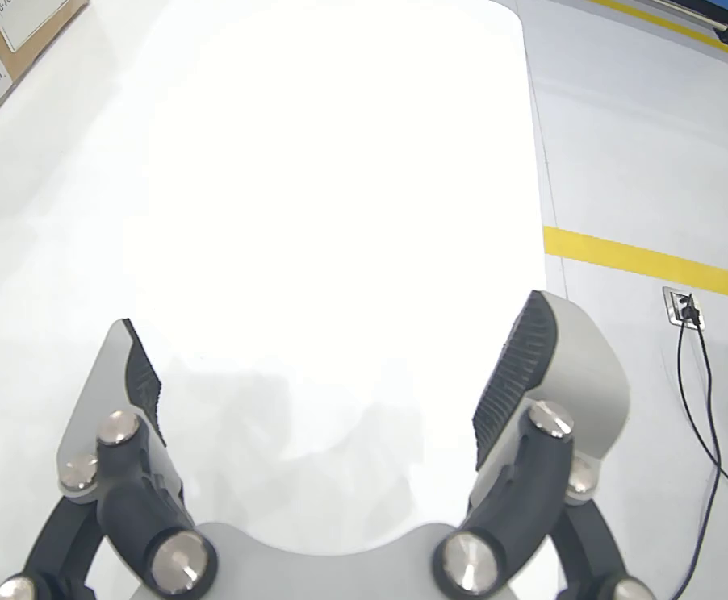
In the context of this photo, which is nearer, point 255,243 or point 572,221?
point 255,243

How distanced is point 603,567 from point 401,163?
24.4 cm

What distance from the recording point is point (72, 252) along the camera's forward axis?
0.677 feet

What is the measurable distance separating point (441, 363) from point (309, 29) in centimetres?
29.4

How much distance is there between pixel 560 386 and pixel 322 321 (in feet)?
0.489

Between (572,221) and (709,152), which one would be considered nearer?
(572,221)

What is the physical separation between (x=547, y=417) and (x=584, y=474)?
1.5cm

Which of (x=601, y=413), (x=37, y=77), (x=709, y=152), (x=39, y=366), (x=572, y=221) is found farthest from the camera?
(x=709, y=152)

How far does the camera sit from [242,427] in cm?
18.7

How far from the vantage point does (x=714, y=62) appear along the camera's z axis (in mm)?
1808

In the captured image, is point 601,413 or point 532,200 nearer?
point 601,413

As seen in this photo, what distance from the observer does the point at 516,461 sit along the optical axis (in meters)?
0.074

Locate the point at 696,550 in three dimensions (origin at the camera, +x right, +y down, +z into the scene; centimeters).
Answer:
(67.9, 51.5, 78.6)

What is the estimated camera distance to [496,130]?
0.302 m

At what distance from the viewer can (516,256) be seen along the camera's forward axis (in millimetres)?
257

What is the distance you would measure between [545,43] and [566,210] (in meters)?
0.917

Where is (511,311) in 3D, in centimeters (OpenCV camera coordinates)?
(9.0, 1.0, 24.1)

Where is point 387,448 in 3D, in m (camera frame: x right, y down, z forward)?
(0.012, 0.075, 0.196)

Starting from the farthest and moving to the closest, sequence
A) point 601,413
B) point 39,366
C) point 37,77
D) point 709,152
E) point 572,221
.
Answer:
point 709,152 > point 572,221 > point 37,77 > point 39,366 > point 601,413

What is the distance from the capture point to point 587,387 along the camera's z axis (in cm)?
8.0

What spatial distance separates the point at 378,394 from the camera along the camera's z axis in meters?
0.205

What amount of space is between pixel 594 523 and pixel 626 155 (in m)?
1.642

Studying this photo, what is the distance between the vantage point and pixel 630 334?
0.982 m
